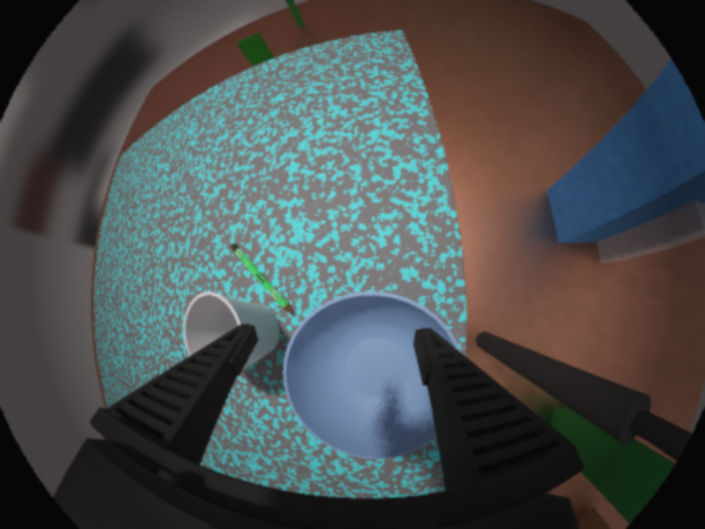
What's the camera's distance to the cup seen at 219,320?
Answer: 24.7 centimetres
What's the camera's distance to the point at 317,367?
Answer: 23.2 centimetres
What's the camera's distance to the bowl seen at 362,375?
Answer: 23.8 centimetres
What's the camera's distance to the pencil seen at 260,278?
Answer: 27.5 centimetres
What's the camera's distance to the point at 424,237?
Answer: 24.8 centimetres
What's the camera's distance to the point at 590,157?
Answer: 59.1 centimetres
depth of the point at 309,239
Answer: 27.8 centimetres
